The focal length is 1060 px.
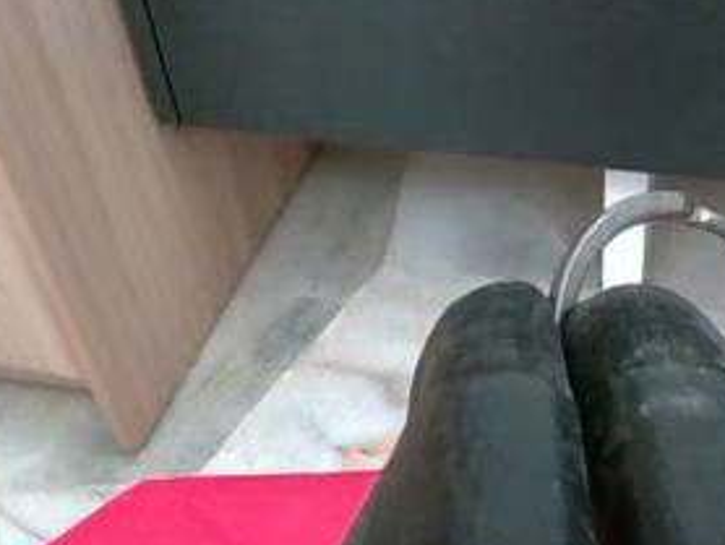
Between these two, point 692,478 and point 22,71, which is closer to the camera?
point 692,478

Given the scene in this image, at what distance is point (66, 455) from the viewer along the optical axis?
907 millimetres

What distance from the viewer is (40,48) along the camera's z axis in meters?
0.719

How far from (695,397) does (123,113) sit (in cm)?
78.2

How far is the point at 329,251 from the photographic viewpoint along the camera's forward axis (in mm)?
1060

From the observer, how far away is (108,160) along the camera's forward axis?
2.635 ft

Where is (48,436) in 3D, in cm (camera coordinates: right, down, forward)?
(-26.7, 14.2, 92.7)

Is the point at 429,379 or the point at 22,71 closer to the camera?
the point at 429,379

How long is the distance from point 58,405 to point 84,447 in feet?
0.195

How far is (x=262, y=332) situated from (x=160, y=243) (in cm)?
14.8

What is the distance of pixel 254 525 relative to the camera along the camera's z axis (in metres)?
0.293

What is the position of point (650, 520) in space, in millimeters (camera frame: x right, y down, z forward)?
(17, 15, 60)

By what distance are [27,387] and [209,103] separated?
327 millimetres

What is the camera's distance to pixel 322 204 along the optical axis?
1.117 metres

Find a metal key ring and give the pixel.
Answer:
(679, 251)

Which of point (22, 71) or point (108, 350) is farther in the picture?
point (108, 350)

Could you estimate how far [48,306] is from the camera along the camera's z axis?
78.8 centimetres

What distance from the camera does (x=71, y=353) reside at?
0.818 m
